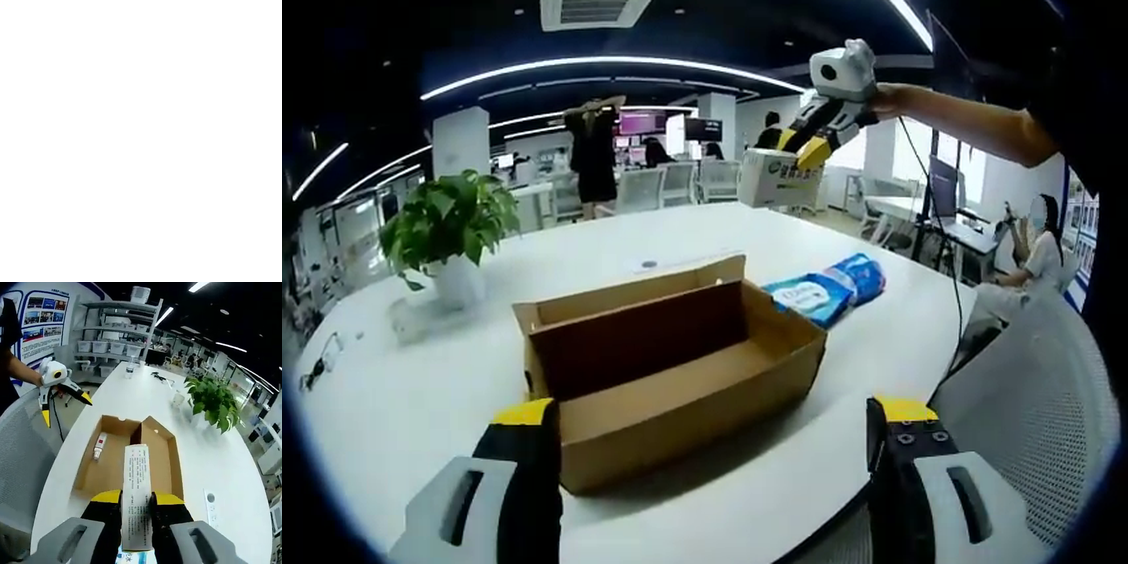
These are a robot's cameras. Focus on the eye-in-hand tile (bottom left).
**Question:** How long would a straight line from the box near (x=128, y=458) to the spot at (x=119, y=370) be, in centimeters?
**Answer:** About 121.8 cm.

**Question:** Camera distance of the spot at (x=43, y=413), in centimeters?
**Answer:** About 25.6 cm.

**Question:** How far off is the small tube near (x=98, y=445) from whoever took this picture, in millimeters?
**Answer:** About 407 mm.

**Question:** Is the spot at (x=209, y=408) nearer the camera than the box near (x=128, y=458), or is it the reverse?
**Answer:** The box near (x=128, y=458).

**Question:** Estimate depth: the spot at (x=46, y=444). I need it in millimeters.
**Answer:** About 343 mm.

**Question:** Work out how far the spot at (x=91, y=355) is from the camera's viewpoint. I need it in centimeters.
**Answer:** About 196.4 cm.

